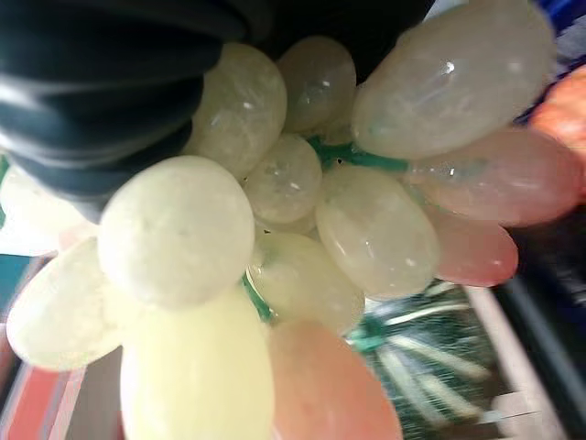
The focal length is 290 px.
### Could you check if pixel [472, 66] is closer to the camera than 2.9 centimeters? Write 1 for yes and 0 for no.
0

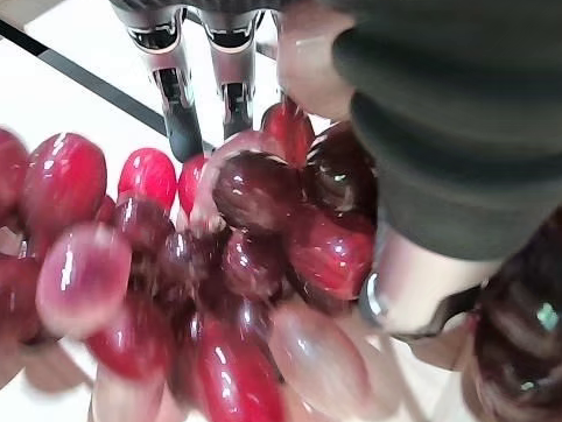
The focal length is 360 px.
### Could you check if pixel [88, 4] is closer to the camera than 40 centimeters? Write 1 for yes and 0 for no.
1

